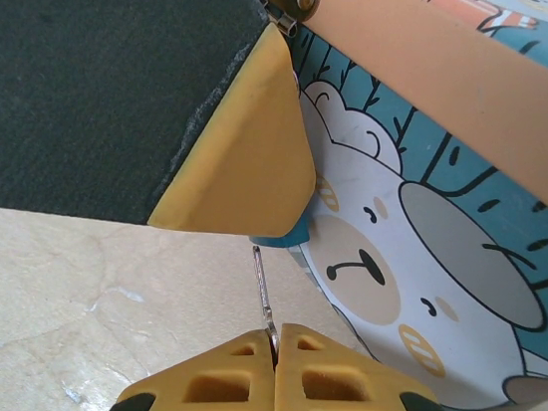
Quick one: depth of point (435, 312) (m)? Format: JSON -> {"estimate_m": 0.080}
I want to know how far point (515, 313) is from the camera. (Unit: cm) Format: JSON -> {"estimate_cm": 6.6}
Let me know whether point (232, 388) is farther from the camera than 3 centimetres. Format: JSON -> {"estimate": true}
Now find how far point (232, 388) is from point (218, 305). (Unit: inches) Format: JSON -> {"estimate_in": 4.1}
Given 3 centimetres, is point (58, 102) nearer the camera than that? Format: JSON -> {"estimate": false}
